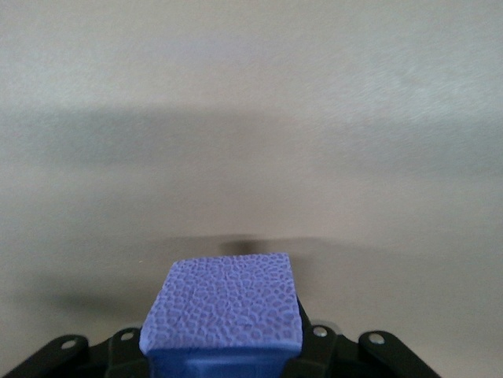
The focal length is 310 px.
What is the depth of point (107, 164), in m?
0.179
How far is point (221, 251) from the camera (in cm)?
18.8
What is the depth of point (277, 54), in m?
0.160
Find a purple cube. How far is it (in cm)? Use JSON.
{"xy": [224, 316], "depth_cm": 11.0}
